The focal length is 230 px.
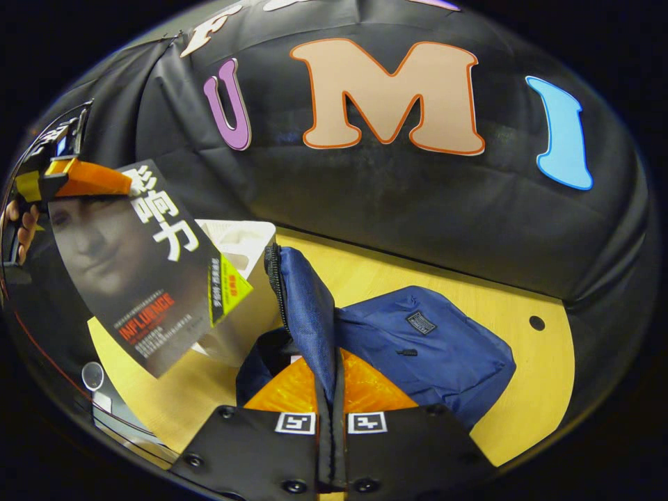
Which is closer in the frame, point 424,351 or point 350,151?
point 424,351

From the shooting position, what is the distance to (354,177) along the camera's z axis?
463mm

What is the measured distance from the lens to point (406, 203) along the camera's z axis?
0.457 meters

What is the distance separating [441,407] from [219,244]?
396mm

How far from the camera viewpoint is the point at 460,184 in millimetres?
379

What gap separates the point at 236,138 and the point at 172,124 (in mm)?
399

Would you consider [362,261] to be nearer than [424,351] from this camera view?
No

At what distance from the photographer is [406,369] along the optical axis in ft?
0.917

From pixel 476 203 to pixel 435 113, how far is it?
22.2cm

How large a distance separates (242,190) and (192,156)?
0.974 ft

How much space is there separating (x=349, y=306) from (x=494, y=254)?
14.65 inches

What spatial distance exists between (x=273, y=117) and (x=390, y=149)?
27.8 cm

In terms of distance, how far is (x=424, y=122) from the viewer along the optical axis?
0.321 meters

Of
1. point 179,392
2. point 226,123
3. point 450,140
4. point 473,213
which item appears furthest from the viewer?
point 226,123

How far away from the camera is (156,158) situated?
0.627m

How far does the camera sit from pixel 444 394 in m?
0.226

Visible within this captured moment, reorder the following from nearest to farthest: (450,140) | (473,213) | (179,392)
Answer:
(179,392) → (450,140) → (473,213)

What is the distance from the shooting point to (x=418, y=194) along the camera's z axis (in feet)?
1.413

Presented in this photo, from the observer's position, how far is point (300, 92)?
35.0 centimetres

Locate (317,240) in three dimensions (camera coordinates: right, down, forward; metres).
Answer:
(-0.049, -0.034, 0.661)

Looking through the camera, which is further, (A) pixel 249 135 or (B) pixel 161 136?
(B) pixel 161 136

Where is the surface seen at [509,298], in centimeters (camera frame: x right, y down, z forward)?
(46.0, 13.5, 43.8)

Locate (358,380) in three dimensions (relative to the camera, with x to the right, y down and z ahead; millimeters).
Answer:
(13, 76, 96)
